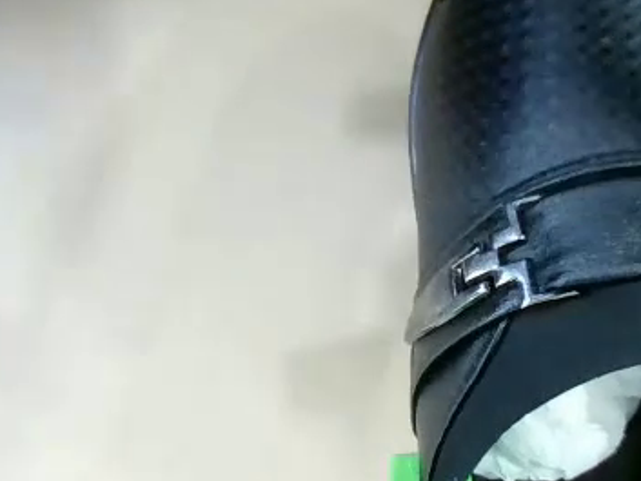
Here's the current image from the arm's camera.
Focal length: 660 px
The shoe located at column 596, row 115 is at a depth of 11.9 centimetres.
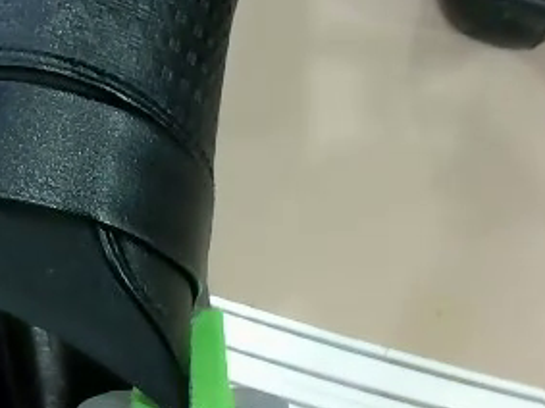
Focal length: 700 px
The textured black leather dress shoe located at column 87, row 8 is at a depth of 11.8 centimetres.
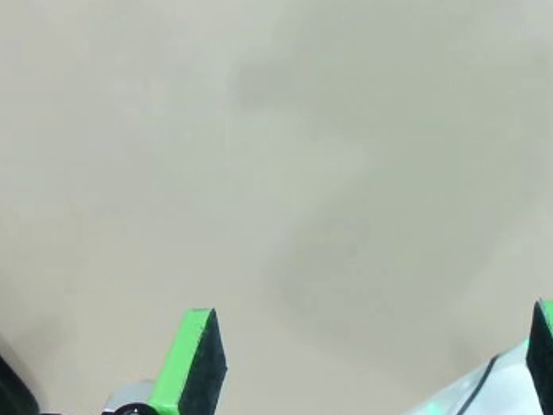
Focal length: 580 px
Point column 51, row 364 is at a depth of 41.5 centimetres.
